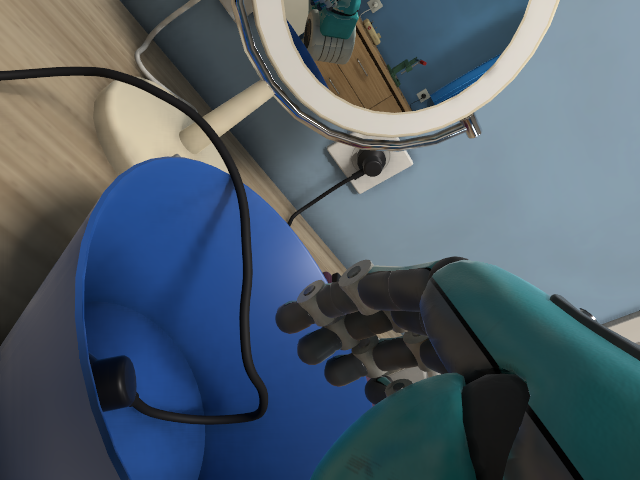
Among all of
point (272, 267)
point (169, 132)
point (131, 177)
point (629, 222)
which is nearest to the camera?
point (131, 177)

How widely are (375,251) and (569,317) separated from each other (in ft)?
2.053

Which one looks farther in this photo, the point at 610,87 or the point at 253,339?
the point at 610,87

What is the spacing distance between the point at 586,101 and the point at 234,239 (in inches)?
19.33

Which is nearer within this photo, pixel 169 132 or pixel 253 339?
pixel 253 339

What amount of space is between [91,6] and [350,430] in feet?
1.591

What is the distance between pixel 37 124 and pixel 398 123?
0.270 meters

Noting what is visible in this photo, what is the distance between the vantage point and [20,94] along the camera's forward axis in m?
0.296

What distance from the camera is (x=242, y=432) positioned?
0.287 meters

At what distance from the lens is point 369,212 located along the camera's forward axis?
643 millimetres

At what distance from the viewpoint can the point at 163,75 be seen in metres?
0.478

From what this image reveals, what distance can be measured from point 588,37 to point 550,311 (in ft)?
1.851

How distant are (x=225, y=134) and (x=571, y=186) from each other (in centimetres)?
47.3

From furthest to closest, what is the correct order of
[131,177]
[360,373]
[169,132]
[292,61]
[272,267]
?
[169,132]
[292,61]
[272,267]
[131,177]
[360,373]

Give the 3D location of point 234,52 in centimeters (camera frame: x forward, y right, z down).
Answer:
(50.7, -9.7, -21.3)

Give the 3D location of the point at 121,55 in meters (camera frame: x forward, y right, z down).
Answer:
(0.425, -0.189, -0.175)

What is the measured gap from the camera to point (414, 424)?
0.055 metres

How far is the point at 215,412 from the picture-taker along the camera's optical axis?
0.300m

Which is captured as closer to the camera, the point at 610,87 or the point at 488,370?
the point at 488,370

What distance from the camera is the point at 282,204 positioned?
60.0 cm

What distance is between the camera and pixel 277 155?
0.586 meters

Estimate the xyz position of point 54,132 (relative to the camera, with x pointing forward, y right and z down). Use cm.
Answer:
(30.6, -18.2, -7.4)

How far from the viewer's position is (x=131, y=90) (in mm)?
374
